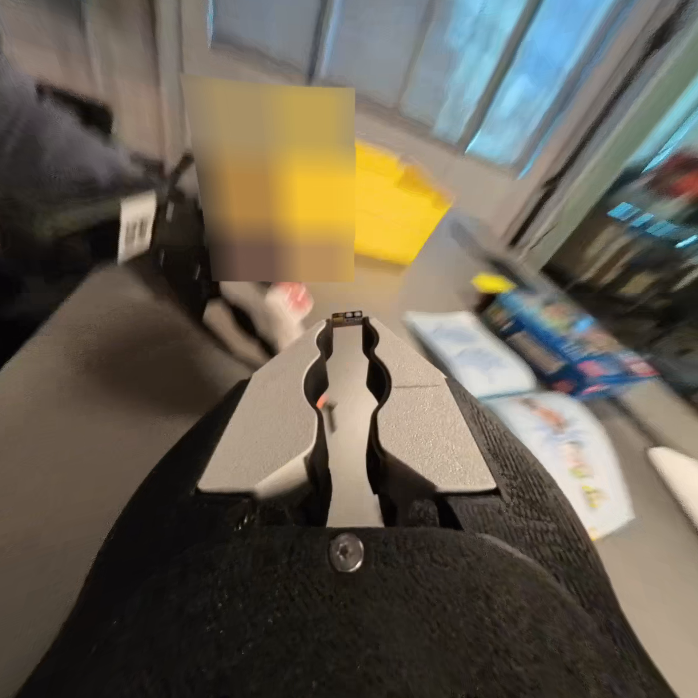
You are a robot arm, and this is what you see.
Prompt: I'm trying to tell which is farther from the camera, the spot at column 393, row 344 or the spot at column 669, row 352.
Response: The spot at column 669, row 352.

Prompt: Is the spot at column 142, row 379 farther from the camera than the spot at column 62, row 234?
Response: Yes.

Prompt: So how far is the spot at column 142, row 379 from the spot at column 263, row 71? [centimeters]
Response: Roughly 295.1 cm.

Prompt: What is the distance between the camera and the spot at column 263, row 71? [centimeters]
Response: Roughly 219.9 cm.

